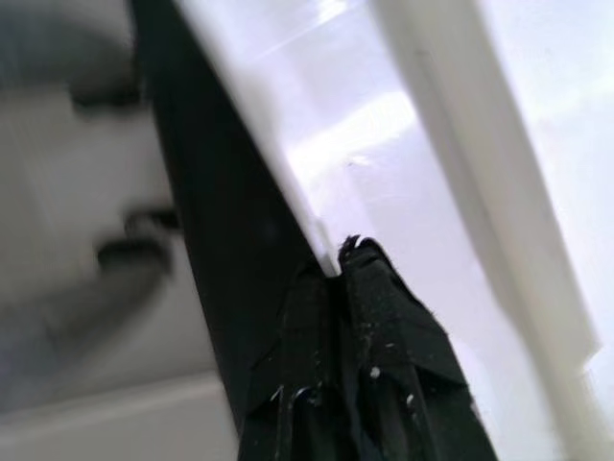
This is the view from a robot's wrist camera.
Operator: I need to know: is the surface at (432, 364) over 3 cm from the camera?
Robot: Yes.
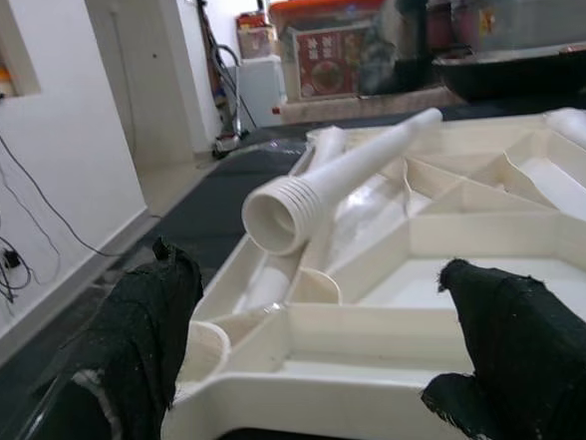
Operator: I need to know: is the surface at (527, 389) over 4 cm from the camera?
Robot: Yes.
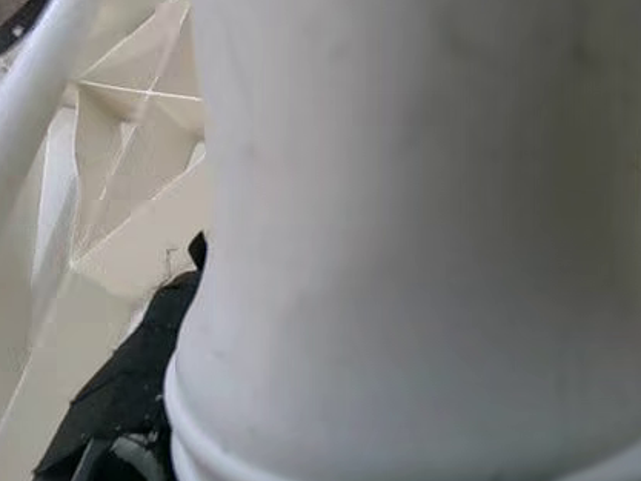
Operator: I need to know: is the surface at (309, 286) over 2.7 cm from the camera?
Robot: Yes.
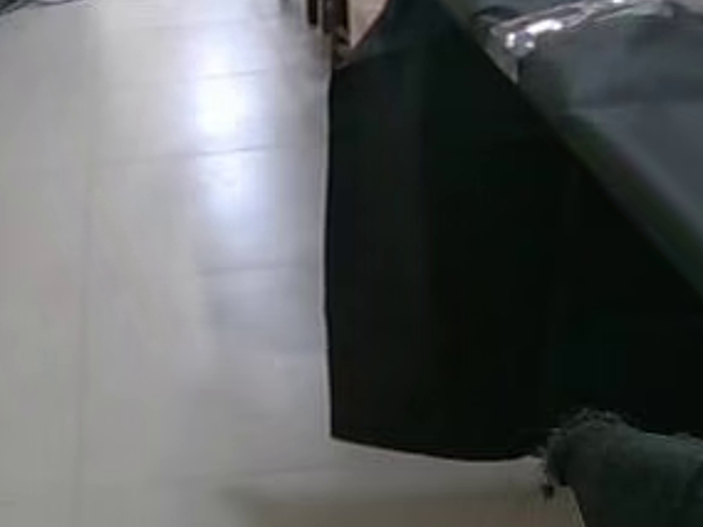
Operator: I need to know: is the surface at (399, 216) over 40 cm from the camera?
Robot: Yes.
